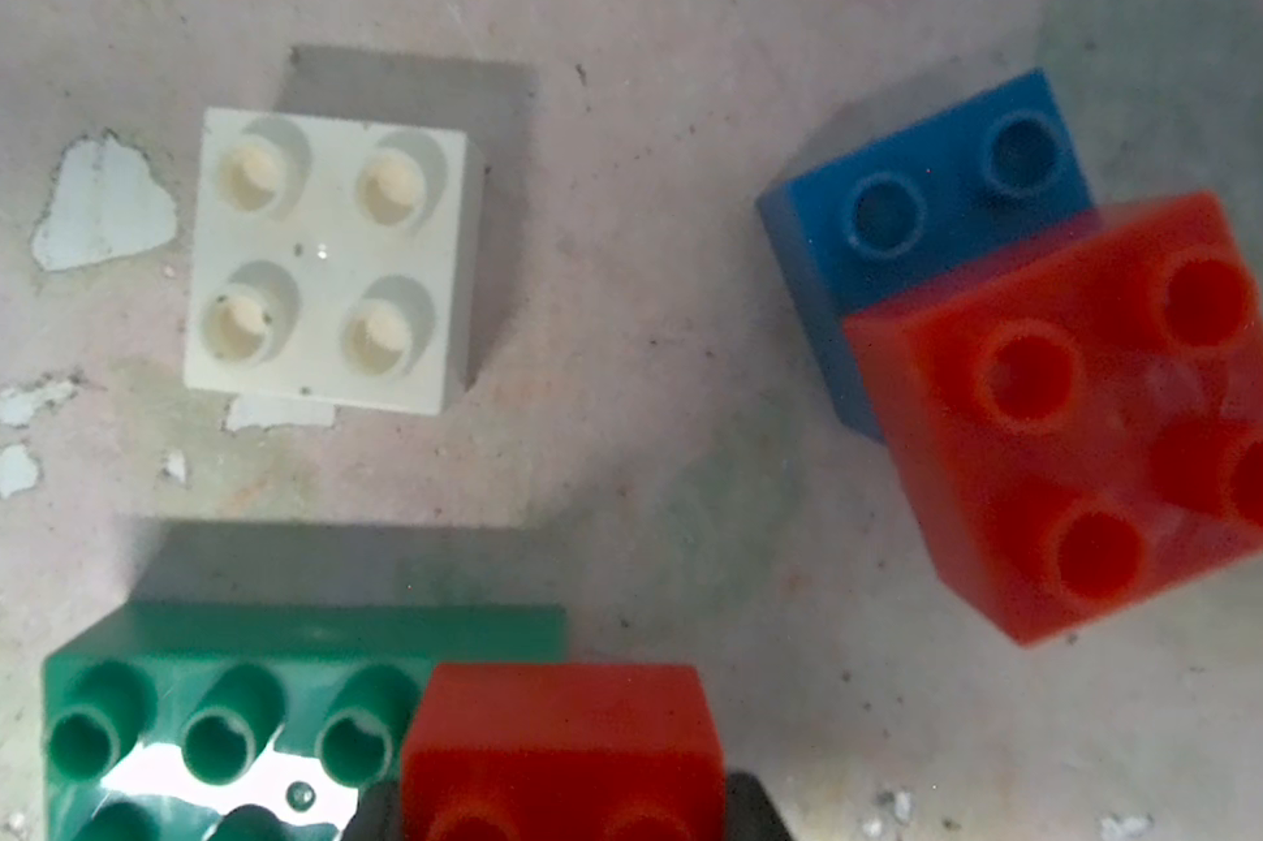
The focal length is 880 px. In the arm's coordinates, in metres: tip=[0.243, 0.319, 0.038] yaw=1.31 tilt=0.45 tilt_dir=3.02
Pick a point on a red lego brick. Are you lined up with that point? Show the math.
Red lego brick: at (560, 767)
Where the gripper would land: (540, 805)
Error right in the image ≈ 0.002 m
Error up in the image ≈ 0.009 m
Image right, in the arm's axes = (cos(yaw), sin(yaw)) = (cos(1.31), sin(1.31)) = (0.258, 0.966)
Image up, in the arm's axes = (-sin(yaw), cos(yaw)) = (-0.966, 0.258)
Move = error right × image right + error up × image up = 0.002 × (0.258, 0.966) + 0.009 × (-0.966, 0.258) = (-0.008, 0.004) m
Target = tip + move = (0.243, 0.319) + (-0.008, 0.004) = (0.235, 0.323) m
Distance to move = √((-0.008)² + 0.004²) = 0.009 m
Lined up (within 0.02 m)? 0.009 < 0.02, so yes
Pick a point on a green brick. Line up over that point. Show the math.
Green brick: at (222, 719)
Where the gripper would land: (540, 805)
Error right in the image ≈ -0.042 m
Error up in the image ≈ 0.001 m
Image right, in the arm's axes = (cos(yaw), sin(yaw)) = (cos(1.31), sin(1.31)) = (0.258, 0.966)
Image up, in the arm's axes = (-sin(yaw), cos(yaw)) = (-0.966, 0.258)
Move = error right × image right + error up × image up = -0.042 × (0.258, 0.966) + 0.001 × (-0.966, 0.258) = (-0.012, -0.040) m
Target = tip + move = (0.243, 0.319) + (-0.012, -0.040) = (0.231, 0.279) m
Distance to move = √((-0.012)² + (-0.040)²) = 0.042 m
Lined up to begin with (within 0.02 m)? 0.042 ≥ 0.02, so no
